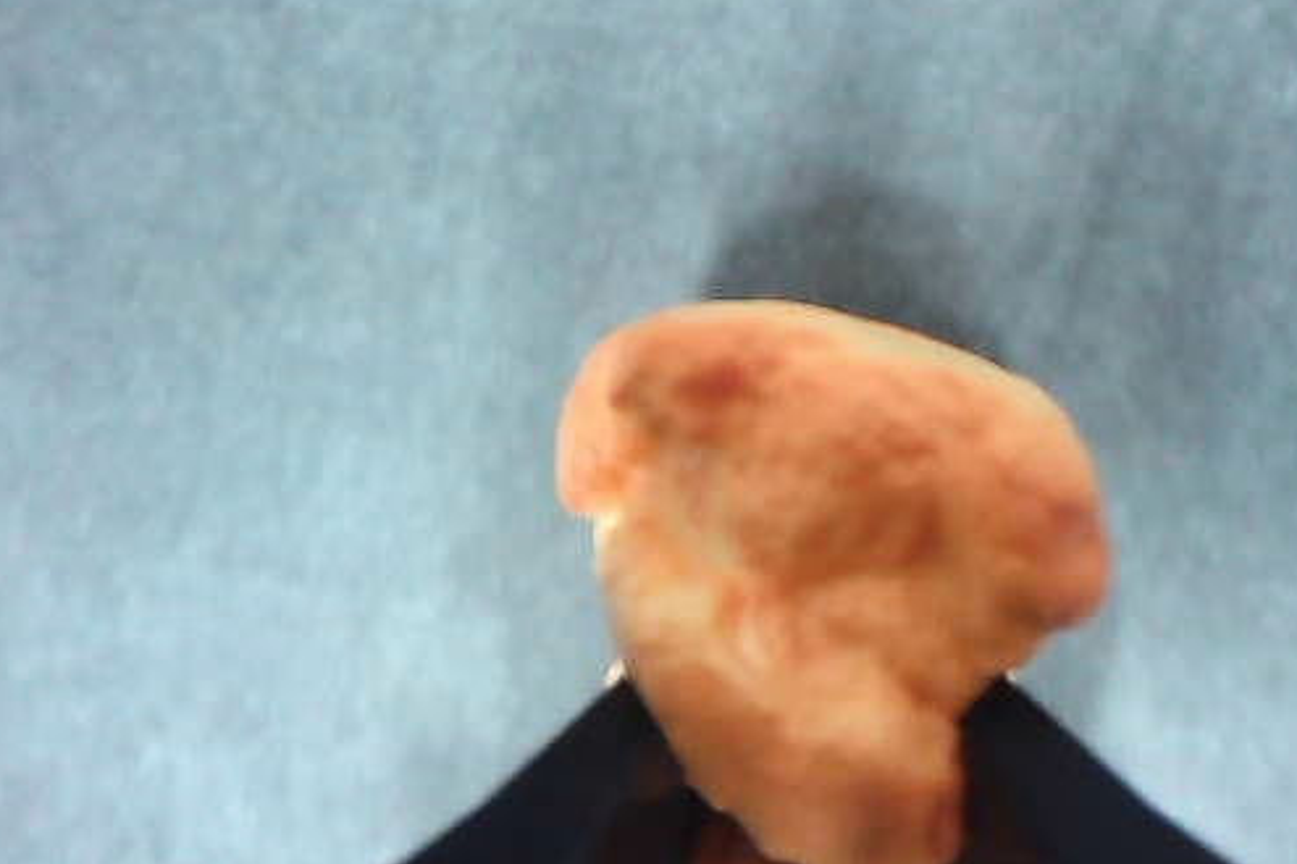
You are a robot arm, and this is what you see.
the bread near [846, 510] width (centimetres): 4.1
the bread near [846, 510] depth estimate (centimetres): 9.1
